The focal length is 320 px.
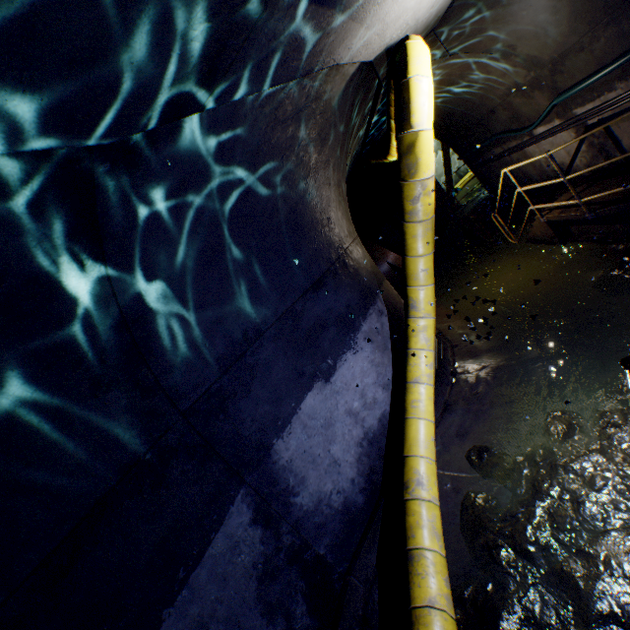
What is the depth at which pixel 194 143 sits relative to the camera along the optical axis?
2.43 metres

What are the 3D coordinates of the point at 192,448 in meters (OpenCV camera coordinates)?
(-1.15, 1.26, 2.97)

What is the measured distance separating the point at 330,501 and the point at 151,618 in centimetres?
192

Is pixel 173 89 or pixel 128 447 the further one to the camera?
pixel 128 447

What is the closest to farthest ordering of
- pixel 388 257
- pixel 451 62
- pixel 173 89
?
pixel 173 89
pixel 451 62
pixel 388 257

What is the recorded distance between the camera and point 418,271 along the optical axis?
14.1ft

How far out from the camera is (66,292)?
2.11 meters

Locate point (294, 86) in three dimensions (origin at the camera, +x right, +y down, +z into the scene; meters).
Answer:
(-0.19, -2.17, 2.99)

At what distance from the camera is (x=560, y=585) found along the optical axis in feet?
8.39

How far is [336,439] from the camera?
3930 mm

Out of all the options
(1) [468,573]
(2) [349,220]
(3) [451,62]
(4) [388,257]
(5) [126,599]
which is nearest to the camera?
(5) [126,599]

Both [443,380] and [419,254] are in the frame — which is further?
[443,380]

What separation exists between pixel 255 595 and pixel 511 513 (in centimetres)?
261

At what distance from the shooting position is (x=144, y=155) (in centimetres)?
213

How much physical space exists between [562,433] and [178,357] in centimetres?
415

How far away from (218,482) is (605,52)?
25.5 ft

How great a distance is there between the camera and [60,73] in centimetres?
128

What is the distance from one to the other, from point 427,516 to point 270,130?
428 centimetres

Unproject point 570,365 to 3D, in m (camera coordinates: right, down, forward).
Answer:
(3.57, 0.71, 4.40)

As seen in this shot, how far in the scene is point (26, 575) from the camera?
193cm

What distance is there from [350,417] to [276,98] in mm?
3663

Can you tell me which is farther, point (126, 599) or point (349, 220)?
point (349, 220)

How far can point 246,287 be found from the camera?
141 inches
